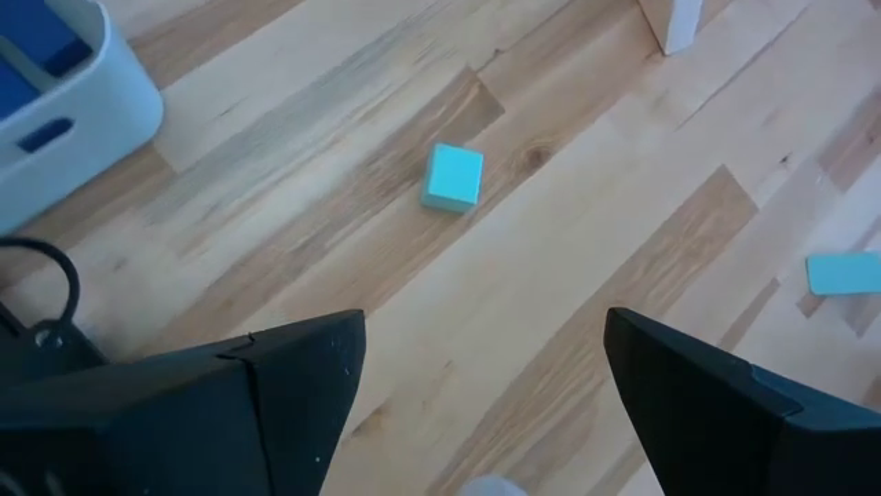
> Which of the teal cube at x=450, y=192 or the pale tan arch-shaped wooden block is the shorter distance from the camera?
the teal cube
> I need the width of the teal cube at x=450, y=192.
3.0cm
